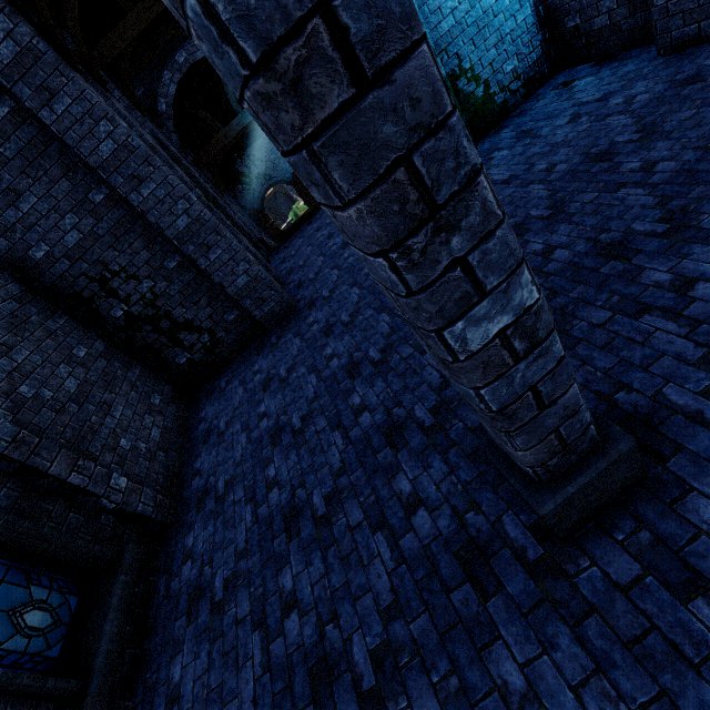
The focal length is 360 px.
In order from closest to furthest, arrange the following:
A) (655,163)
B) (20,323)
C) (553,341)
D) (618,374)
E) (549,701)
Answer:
(553,341) → (549,701) → (618,374) → (655,163) → (20,323)

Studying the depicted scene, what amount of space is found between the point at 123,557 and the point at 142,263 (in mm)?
5149

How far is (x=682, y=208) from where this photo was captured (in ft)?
11.6

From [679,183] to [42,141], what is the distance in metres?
8.89

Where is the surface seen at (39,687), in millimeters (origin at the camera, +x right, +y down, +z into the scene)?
(-2785, 2932, 3133)

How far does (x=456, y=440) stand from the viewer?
11.1 ft

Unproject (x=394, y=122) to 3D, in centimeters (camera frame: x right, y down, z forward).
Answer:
(12, -68, 104)

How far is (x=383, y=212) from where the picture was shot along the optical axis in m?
1.15

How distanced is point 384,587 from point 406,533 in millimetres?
447

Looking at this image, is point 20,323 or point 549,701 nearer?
point 549,701

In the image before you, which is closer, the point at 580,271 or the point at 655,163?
the point at 580,271

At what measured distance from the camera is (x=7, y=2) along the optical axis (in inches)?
200

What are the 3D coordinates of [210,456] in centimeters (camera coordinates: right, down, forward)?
(-247, 173, 605)

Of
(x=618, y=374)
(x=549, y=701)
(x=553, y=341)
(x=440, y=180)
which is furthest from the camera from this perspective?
(x=618, y=374)

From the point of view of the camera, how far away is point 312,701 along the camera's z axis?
267 centimetres

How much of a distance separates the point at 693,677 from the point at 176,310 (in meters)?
8.33

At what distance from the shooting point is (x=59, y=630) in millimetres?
3793

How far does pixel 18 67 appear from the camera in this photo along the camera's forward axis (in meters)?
5.14

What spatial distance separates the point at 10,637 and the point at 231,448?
2954 mm

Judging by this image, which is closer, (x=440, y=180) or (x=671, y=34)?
(x=440, y=180)

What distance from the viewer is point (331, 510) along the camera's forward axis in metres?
3.73

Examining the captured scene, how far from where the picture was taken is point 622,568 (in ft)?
6.97

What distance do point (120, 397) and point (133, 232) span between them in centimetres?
309
